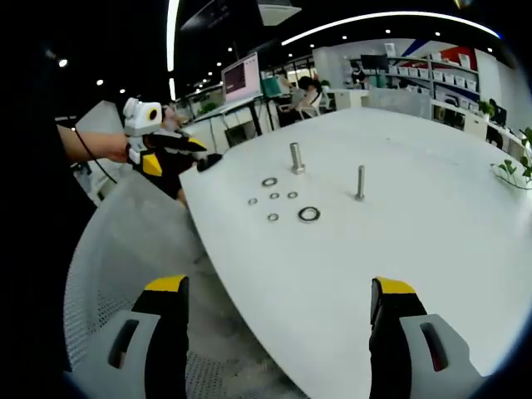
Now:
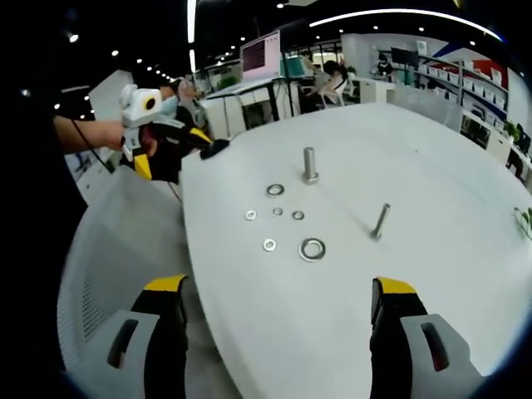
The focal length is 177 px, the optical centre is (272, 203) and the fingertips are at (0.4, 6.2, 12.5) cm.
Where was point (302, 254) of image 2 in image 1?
[301, 218]
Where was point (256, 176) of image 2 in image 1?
[251, 175]
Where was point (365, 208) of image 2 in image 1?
[347, 182]
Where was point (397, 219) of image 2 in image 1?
[379, 188]
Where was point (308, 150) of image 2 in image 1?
[293, 145]
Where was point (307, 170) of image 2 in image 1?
[295, 163]
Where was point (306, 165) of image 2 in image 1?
[293, 158]
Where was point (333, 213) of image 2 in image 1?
[321, 189]
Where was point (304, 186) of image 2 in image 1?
[294, 176]
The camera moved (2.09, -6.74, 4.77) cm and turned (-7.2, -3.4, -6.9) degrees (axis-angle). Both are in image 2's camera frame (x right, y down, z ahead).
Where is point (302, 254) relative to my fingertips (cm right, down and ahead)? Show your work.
In image 1: (301, 218)
Lens distortion: small
With the camera's turn undone = (301, 218) rotated by (7.2, 3.4, 6.9) degrees = (311, 200)
Shift in y = 200 - 254 = -54 px
Pixels from centre = 200 - 203 = -3 px
Depth = (focal length * move down - pixels from centre * move ahead) / shift = (177 * (-6.74) - (-3) * 4.77) / (-54) = (-1192.98 - (-14.31)) / (-54) = -1178.67 / (-54) = 21.8 cm
Right of the camera ≈ 4.0 cm
Down from the camera ≈ 6.5 cm
Offset = (right, down, depth) - fingertips = (4.0, 6.5, 21.8) - (0.4, 6.2, 12.5) = (3.6, 0.3, 9.3) cm
Between the fingers? no
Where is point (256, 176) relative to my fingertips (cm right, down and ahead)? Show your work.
In image 1: (251, 175)
Lens distortion: small
With the camera's turn undone = (251, 175) rotated by (7.2, 3.4, 6.9) degrees = (266, 150)
Shift in y = 150 - 176 = -26 px
Pixels from centre = 150 - 203 = -53 px
Depth = (focal length * move down - pixels from centre * move ahead) / shift = (177 * (-6.74) - (-53) * 4.77) / (-26) = (-1192.98 - (-252.81)) / (-26) = -940.17 / (-26) = 36.2 cm
Right of the camera = (x - centre x) * depth / focal length = (256 - 272) * 36.2 / 177 = -3.3 cm
Down from the camera = (y - centre y) * depth / focal length = (176 - 203) * 36.2 / 177 = -5.5 cm
Offset = (right, down, depth) - fingertips = (-3.3, -5.5, 36.2) - (0.4, 6.2, 12.5) = (-3.7, -11.7, 23.7) cm
Between the fingers? no
